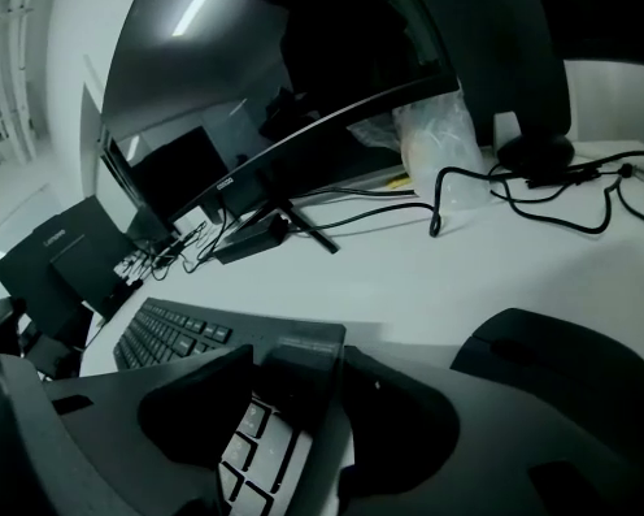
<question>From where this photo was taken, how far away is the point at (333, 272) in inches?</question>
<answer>Approximately 7.3 inches.</answer>
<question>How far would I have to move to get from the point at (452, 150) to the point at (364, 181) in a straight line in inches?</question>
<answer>Close to 6.6 inches.</answer>
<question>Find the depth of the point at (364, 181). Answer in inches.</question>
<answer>The depth is 12.1 inches.</answer>
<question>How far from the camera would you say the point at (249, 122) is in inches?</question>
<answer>Depth: 7.5 inches.</answer>
